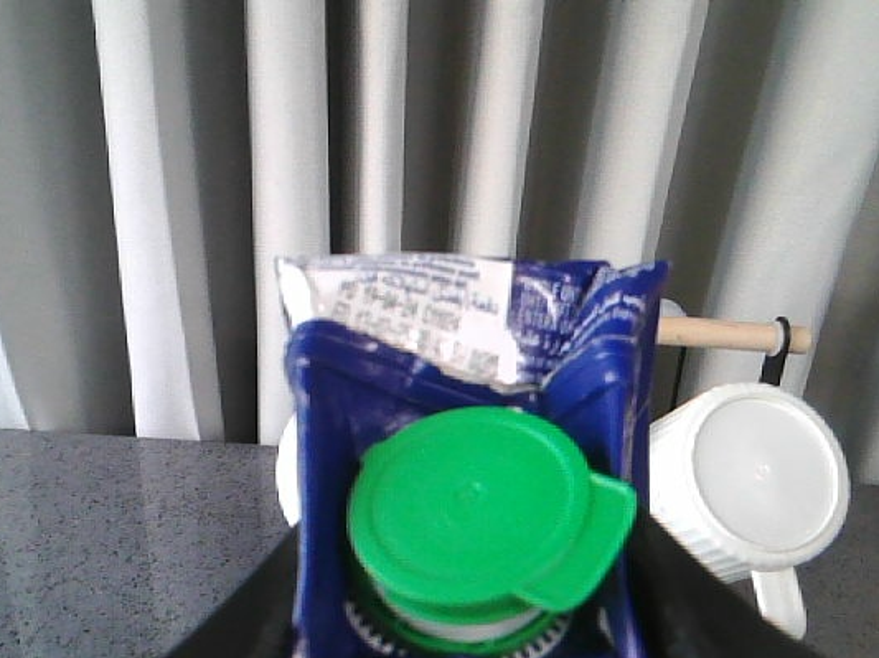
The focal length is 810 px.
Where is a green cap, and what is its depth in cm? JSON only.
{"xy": [470, 520], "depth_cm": 8.9}
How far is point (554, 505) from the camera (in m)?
0.09
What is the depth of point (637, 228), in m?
0.50
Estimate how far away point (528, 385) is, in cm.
10.6
